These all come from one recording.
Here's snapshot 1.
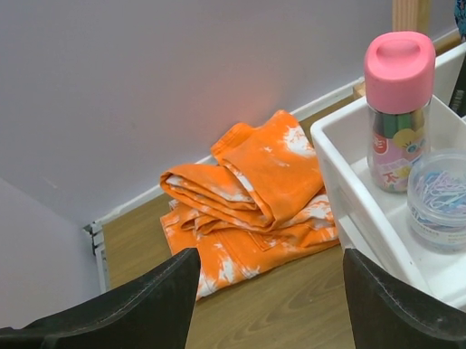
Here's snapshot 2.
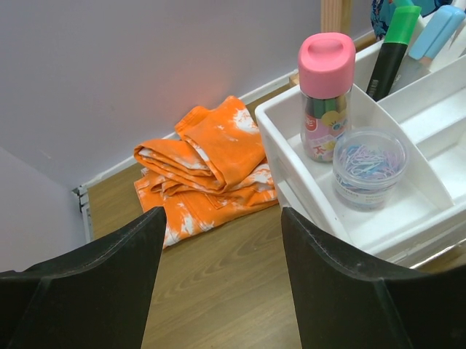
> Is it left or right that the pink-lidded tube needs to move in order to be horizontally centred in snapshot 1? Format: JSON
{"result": "left"}
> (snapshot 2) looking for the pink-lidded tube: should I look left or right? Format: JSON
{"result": "right"}
